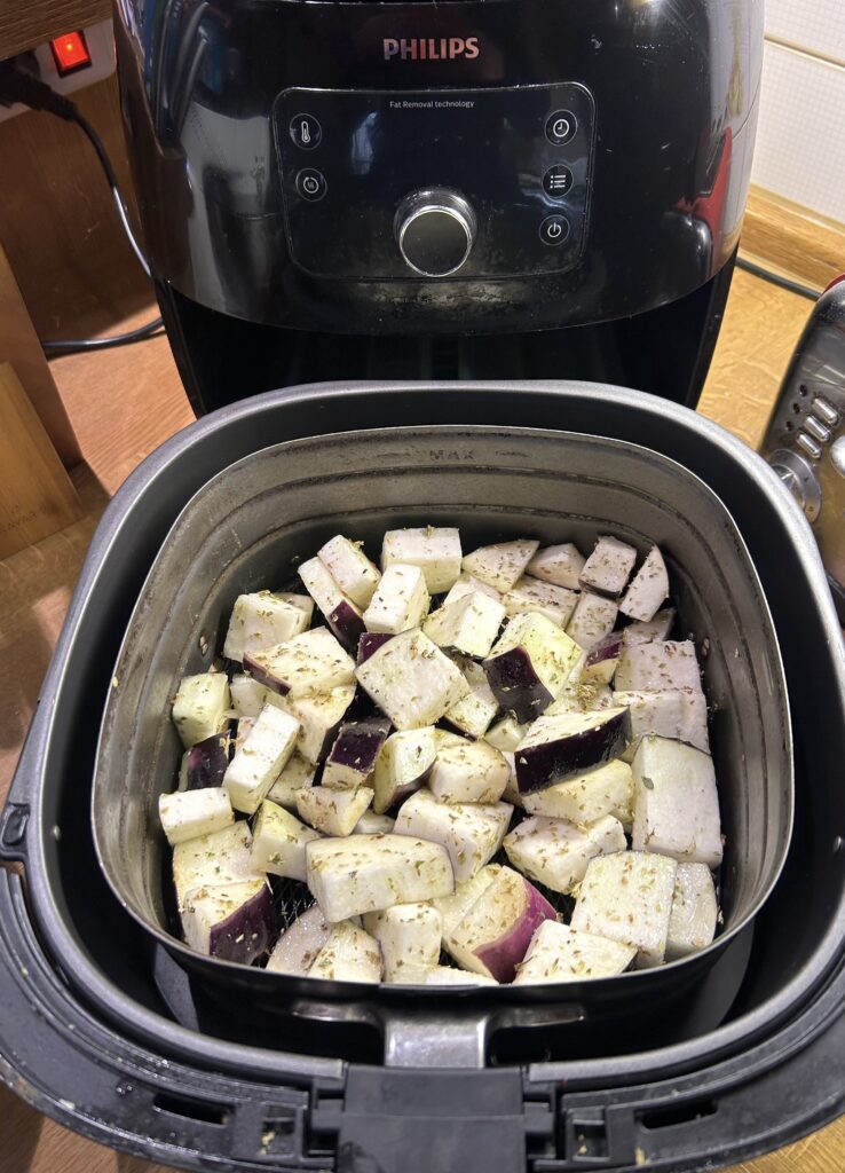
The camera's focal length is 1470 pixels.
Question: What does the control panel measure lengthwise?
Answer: 129 mm

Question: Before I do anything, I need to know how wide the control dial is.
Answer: 37 mm

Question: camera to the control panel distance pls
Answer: 621 mm

